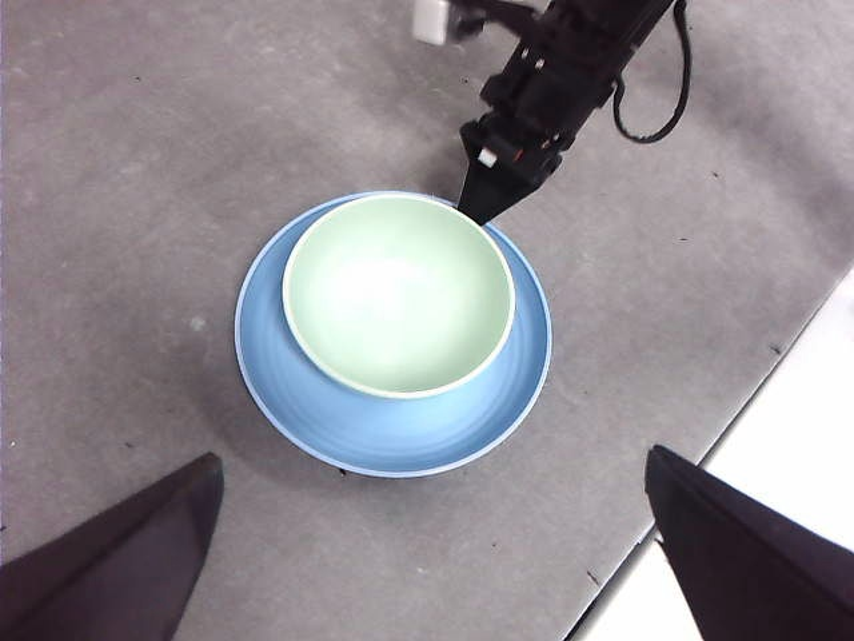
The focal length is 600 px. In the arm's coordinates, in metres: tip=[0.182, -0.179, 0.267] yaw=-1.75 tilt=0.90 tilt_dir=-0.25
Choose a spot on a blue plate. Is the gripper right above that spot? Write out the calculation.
Blue plate: at (360, 433)
Spot straight below the gripper: (400, 608)
Error right in the image ≈ -0.027 m
Error up in the image ≈ 0.093 m
Image right, in the arm's axes = (cos(yaw), sin(yaw)) = (cos(-1.75), sin(-1.75)) = (-0.178, -0.984)
Image up, in the arm's axes = (-sin(yaw), cos(yaw)) = (0.984, -0.178)
Move = error right × image right + error up × image up = -0.027 × (-0.178, -0.984) + 0.093 × (0.984, -0.178) = (0.096, 0.010) m
Target = tip + move = (0.182, -0.179) + (0.096, 0.010) = (0.278, -0.169) m
Length of the move = √(0.096² + 0.010²) = 0.097 m
Lined up (within 0.02 m)? 0.097 ≥ 0.02, so no
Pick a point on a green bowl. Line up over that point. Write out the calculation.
Green bowl: at (398, 294)
Spot straight below the gripper: (400, 608)
Error right in the image ≈ -0.008 m
Error up in the image ≈ 0.189 m
Image right, in the arm's axes = (cos(yaw), sin(yaw)) = (cos(-1.75), sin(-1.75)) = (-0.178, -0.984)
Image up, in the arm's axes = (-sin(yaw), cos(yaw)) = (0.984, -0.178)
Move = error right × image right + error up × image up = -0.008 × (-0.178, -0.984) + 0.189 × (0.984, -0.178) = (0.187, -0.026) m
Target = tip + move = (0.182, -0.179) + (0.187, -0.026) = (0.369, -0.205) m
Length of the move = √(0.187² + (-0.026)²) = 0.189 m
Lined up before moving (within 0.02 m)? 0.189 ≥ 0.02, so no
